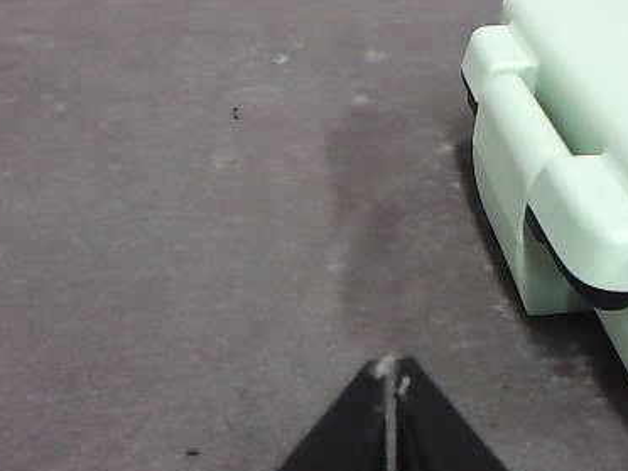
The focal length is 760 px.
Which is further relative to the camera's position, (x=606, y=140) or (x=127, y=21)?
(x=127, y=21)

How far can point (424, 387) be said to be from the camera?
0.108 metres

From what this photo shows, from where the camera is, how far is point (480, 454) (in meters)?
0.089

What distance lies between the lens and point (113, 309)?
1.045ft

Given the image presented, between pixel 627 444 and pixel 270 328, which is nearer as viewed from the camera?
pixel 627 444

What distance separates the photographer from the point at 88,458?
260mm

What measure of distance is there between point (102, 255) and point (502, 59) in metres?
0.194

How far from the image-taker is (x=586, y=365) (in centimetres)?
28.0

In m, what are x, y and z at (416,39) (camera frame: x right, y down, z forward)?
(0.074, -0.142, 0.545)

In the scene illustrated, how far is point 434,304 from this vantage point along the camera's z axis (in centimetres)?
31.2

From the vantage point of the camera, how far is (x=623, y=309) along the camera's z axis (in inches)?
8.99

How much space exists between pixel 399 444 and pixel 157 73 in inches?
17.19

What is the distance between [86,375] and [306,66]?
0.932 ft

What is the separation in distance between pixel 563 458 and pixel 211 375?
12.6cm

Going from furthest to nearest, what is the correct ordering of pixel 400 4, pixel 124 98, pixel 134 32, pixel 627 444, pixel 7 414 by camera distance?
pixel 400 4, pixel 134 32, pixel 124 98, pixel 7 414, pixel 627 444

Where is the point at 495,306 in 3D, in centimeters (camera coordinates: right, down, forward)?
(7.4, 2.9, 30.9)

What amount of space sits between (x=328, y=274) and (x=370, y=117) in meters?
0.149

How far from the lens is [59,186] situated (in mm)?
395

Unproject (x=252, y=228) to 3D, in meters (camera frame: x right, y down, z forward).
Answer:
(-0.028, -0.003, 0.360)

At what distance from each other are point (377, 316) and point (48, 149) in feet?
0.720

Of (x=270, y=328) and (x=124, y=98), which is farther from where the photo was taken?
(x=124, y=98)

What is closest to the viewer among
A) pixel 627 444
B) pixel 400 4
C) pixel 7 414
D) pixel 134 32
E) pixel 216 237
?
pixel 627 444

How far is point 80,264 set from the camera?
1.127ft
